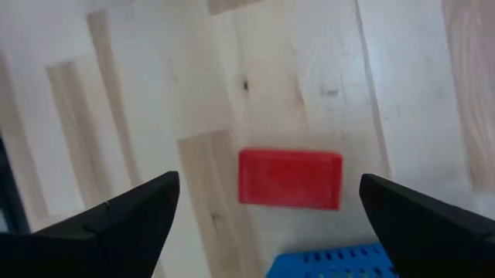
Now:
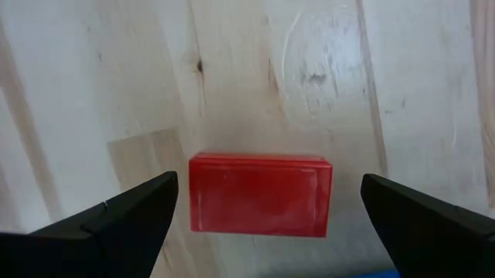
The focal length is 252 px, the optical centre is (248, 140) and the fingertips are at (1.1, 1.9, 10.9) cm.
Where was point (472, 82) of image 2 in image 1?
[452, 94]
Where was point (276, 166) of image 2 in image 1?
[301, 157]
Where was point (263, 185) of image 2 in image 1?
[291, 170]
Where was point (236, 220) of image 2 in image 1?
[270, 196]
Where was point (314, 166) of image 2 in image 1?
[329, 158]
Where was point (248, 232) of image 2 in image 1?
[279, 205]
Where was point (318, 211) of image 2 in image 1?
[332, 190]
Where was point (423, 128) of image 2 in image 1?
[415, 130]
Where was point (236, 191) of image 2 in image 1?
[271, 174]
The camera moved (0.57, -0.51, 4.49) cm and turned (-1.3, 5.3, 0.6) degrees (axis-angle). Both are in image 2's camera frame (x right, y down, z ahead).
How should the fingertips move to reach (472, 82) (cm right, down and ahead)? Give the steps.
Match in image 1: (452, 94)
Lens distortion: small
Corrected for the turn = (452, 94) rotated by (1.3, -5.3, -0.6) degrees = (416, 89)
Disparity in x = 416 - 472 = -56 px
Pixels from centre = 416 - 248 = 168 px
Depth = (focal length · move right - pixels from centre · move ahead) / disparity = (252 · 0.57 - 168 · 4.49) / (-56) = (143.64 - 754.32) / (-56) = -610.68 / (-56) = 10.9 cm
Right of the camera = (x - centre x) · depth / focal length = (472 - 248) · 10.9 / 252 = 9.7 cm
Down from the camera = (y - centre y) · depth / focal length = (82 - 140) · 10.9 / 252 = -2.5 cm
From the fingertips = (right, down, depth) - fingertips = (9.7, -2.5, 10.9) - (1.1, 1.9, 10.9) = (8.6, -4.4, 0.0) cm
Would the fingertips close on that exact spot? no
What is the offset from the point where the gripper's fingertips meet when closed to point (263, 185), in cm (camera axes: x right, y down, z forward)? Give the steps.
Match in image 1: (291, 170)
Lens distortion: small
Corrected for the turn = (291, 170) rotated by (1.3, -5.3, -0.6) degrees = (268, 164)
Disparity in y = 164 - 185 = -21 px
Pixels from centre = 164 - 140 = 24 px
Depth = (focal length · move down - pixels from centre · move ahead) / disparity = (252 · (-0.51) - 24 · 4.49) / (-21) = (-128.52 - 107.76) / (-21) = -236.28 / (-21) = 11.3 cm
Right of the camera = (x - centre x) · depth / focal length = (263 - 248) · 11.3 / 252 = 0.7 cm
Down from the camera = (y - centre y) · depth / focal length = (185 - 140) · 11.3 / 252 = 2.0 cm
From the fingertips = (right, down, depth) - fingertips = (0.7, 2.0, 11.3) - (1.1, 1.9, 10.9) = (-0.4, 0.1, 0.4) cm
Would the fingertips close on that exact spot? yes
